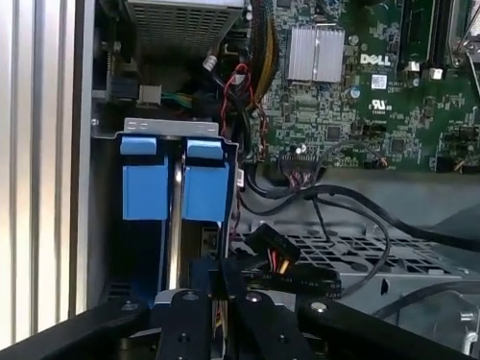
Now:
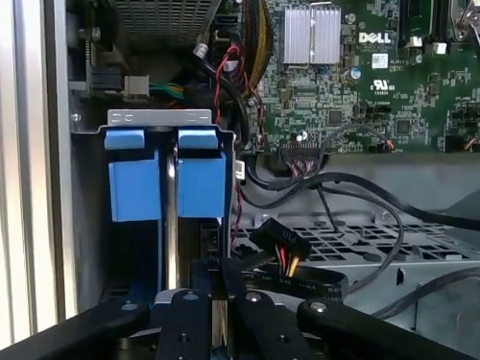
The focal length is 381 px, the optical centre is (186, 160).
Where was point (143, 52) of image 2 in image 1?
[155, 60]
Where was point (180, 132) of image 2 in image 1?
[189, 142]
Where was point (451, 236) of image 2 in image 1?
[436, 252]
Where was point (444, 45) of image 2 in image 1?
[440, 71]
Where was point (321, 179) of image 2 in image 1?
[316, 190]
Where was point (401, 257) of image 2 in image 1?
[387, 269]
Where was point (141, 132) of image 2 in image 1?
[154, 140]
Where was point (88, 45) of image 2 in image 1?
[110, 57]
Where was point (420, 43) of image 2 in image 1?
[417, 68]
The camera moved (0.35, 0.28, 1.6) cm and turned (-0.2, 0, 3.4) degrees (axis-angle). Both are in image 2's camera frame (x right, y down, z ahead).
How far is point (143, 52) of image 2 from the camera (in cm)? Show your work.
In image 1: (155, 60)
Lens distortion: small
With the camera's turn undone = (155, 60) rotated by (0.2, 0, -3.4) degrees = (149, 61)
Parallax in y = 61 - 52 = 9 px, too small to triangulate
Estimated depth ≈ 28.5 cm
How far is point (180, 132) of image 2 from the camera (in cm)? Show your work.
In image 1: (189, 142)
Lens distortion: small
With the camera's turn undone = (189, 142) rotated by (0.2, 0, -3.4) degrees = (188, 141)
Parallax in y = 141 - 132 = 9 px, too small to triangulate
Estimated depth ≈ 16.1 cm
